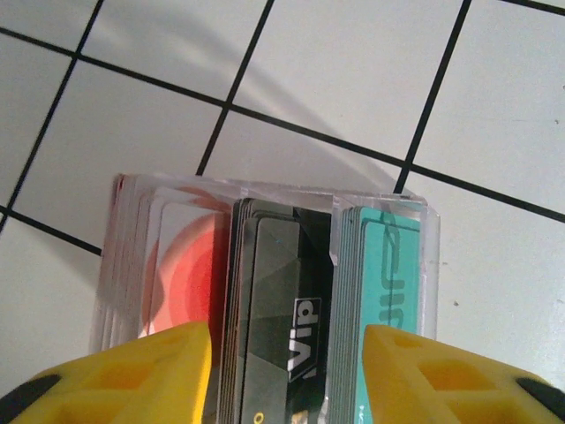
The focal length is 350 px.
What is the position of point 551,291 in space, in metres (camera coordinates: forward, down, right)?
(0.160, 0.036, 0.125)

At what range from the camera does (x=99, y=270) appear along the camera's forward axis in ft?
0.617

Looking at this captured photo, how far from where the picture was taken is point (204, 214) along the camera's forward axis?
11.5cm

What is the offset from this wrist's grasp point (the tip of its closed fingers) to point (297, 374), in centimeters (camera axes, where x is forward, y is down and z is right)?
(3.1, 2.3, 0.4)

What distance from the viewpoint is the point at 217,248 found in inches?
4.67

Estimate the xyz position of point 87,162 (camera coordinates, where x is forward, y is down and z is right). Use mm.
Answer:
(197, -29, -109)

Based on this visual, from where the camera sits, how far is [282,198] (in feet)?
0.586

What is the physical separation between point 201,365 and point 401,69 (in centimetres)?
16.8

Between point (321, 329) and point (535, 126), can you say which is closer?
point (321, 329)

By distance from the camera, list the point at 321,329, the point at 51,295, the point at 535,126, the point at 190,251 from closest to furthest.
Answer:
the point at 190,251, the point at 321,329, the point at 535,126, the point at 51,295

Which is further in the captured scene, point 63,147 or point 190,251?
point 63,147

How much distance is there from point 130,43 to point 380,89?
0.478ft

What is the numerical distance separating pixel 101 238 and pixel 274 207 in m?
0.116

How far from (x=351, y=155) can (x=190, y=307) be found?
11.1 centimetres

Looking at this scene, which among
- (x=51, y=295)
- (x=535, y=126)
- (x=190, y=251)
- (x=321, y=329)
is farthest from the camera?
(x=51, y=295)

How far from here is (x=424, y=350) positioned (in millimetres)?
75

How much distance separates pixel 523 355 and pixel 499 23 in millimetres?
163

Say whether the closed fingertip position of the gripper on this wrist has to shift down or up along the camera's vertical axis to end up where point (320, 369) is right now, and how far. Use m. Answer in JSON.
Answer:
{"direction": "down", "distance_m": 0.025}

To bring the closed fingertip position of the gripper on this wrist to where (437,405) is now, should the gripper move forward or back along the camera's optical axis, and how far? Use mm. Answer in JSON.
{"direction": "back", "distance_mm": 38}

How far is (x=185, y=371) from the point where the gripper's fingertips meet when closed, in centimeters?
3.0

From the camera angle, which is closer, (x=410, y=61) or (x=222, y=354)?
(x=222, y=354)

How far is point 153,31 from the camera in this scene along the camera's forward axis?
201 mm

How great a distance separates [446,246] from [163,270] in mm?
131

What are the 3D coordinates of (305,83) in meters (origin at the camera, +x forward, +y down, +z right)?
(0.186, -0.070, 0.013)

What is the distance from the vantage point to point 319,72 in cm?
18.6

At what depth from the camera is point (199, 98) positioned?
7.58 inches

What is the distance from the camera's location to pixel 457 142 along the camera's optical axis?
17.3 centimetres
